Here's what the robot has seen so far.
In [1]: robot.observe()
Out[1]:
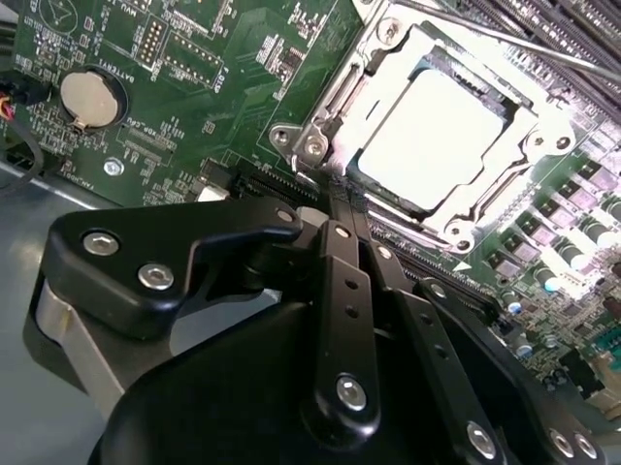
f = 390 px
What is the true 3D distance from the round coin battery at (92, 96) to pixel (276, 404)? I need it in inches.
5.0
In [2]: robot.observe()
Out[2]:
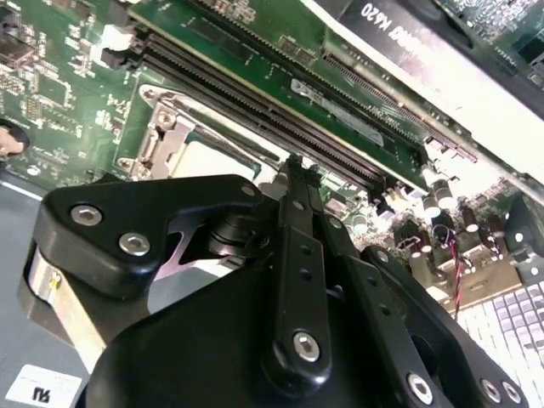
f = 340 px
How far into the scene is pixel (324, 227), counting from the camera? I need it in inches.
4.6
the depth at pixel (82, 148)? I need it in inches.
7.8
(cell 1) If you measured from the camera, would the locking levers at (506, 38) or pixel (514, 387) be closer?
pixel (514, 387)
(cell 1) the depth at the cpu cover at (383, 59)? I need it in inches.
5.1
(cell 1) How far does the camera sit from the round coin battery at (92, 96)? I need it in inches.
5.3
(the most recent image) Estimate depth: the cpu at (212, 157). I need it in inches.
7.0
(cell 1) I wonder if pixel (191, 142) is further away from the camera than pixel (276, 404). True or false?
True
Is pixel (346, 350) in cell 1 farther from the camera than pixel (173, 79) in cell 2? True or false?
False
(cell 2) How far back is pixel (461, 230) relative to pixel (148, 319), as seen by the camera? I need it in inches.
5.5
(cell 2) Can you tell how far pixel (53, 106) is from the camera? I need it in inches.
7.1
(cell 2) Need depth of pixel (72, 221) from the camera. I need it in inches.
2.7
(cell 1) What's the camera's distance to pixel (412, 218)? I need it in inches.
6.4
